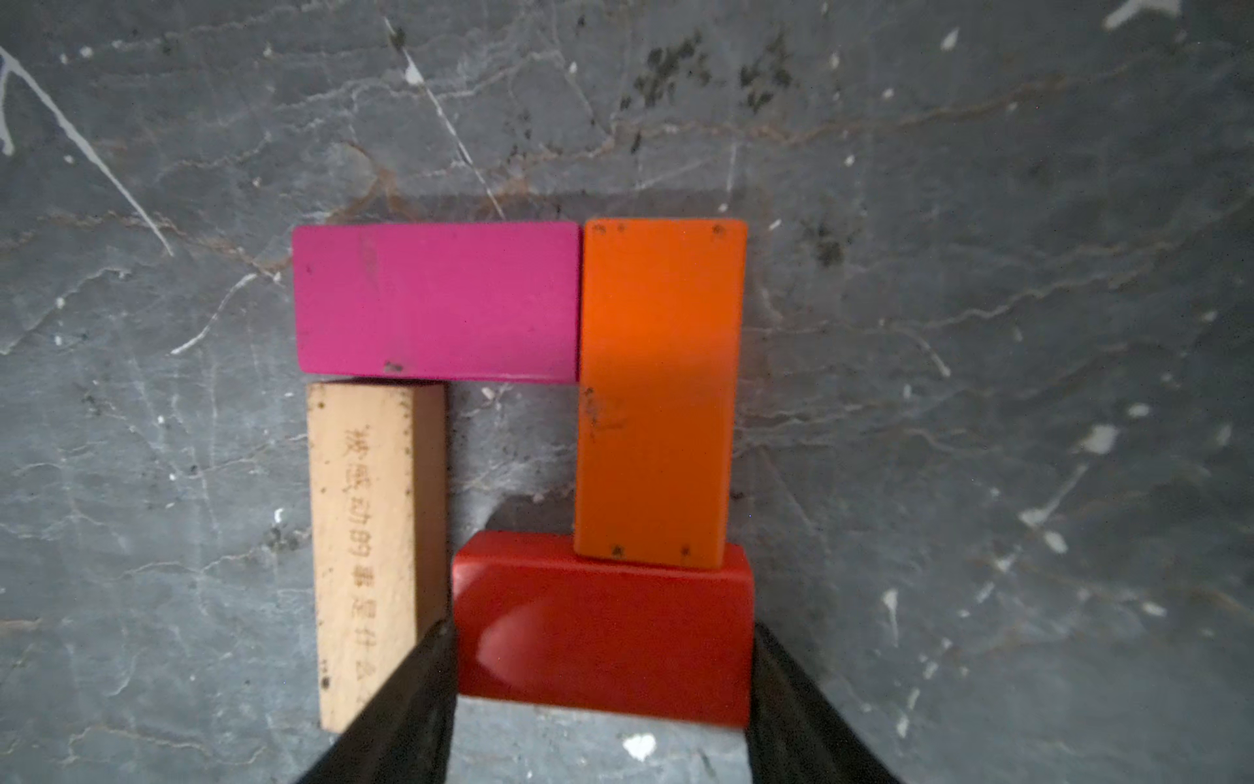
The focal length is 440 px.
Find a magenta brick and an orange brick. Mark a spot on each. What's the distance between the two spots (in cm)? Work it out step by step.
Magenta brick: at (420, 300), depth ≈ 8.7 cm
Orange brick: at (663, 270), depth ≈ 7.9 cm
Offset in the image plane ≈ 4.7 cm
Depth offset = 8.7 − 7.9 = 0.8 cm
Distance = √(offset in the image plane² + depth offset²) = √(4.7² + 0.8²) = 4.8 cm
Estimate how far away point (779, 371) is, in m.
0.091
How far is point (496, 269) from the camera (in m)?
0.083
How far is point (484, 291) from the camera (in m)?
0.084
